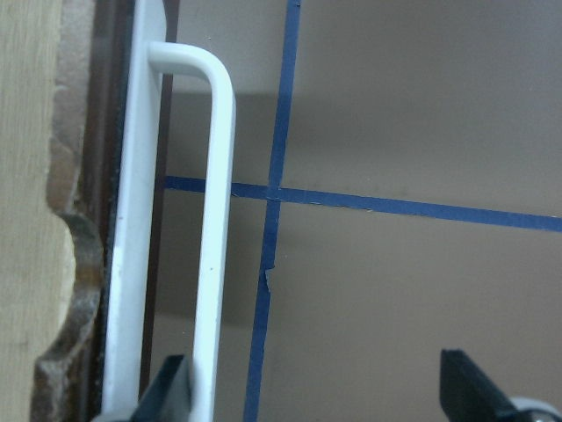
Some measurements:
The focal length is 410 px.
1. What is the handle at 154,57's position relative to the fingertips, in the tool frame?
Head 0.057 m left, 0.115 m up and 0.005 m back.
